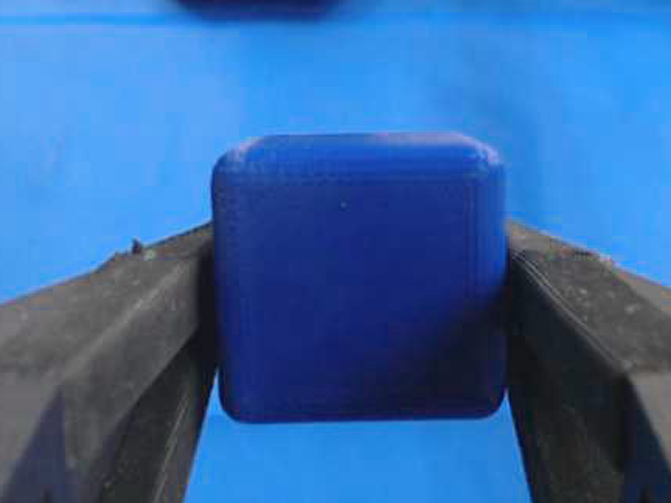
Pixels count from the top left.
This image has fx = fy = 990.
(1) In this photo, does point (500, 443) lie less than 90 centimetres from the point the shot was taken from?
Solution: yep
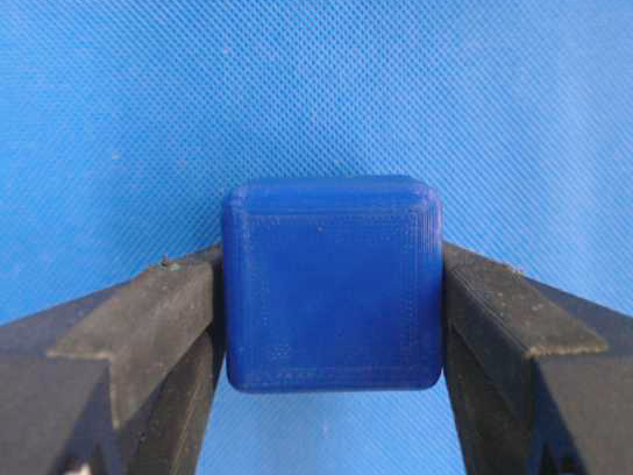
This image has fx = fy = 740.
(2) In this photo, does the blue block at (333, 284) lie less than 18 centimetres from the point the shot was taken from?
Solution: yep
